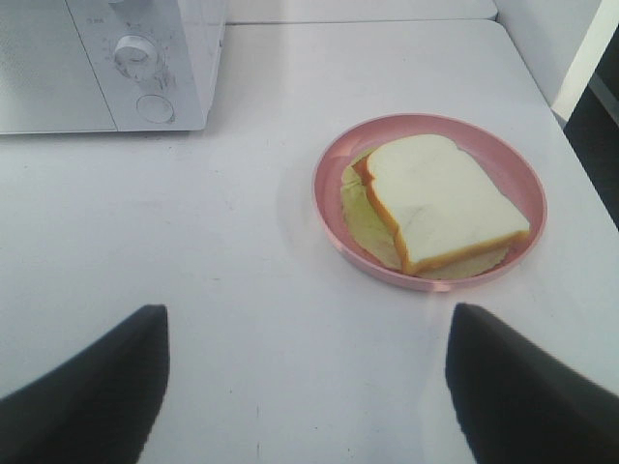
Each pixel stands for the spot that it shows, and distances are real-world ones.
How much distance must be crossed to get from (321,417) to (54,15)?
39.3 centimetres

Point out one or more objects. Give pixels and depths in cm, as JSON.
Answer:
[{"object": "pink round plate", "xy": [333, 208], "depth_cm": 45.2}, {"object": "sandwich", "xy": [434, 204], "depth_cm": 40.3}]

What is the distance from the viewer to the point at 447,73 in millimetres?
611

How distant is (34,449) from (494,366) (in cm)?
7.9

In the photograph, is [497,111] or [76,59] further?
[497,111]

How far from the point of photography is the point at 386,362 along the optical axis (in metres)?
0.367

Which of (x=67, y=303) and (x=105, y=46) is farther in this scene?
(x=105, y=46)

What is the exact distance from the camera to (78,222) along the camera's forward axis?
45.9 centimetres

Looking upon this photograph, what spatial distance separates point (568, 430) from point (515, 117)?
540mm

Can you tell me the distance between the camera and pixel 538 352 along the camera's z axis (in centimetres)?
9.5

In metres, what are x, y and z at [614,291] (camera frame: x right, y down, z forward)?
(0.255, 0.065, 0.407)

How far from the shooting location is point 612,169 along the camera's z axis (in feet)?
5.223

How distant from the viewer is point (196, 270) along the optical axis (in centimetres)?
42.2

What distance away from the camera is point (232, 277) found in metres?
0.417

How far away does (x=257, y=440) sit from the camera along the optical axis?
1.092ft

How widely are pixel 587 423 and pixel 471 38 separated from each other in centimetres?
67.6

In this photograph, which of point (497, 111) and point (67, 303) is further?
point (497, 111)

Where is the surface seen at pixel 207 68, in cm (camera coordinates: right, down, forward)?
(-11.1, -15.9, 53.0)
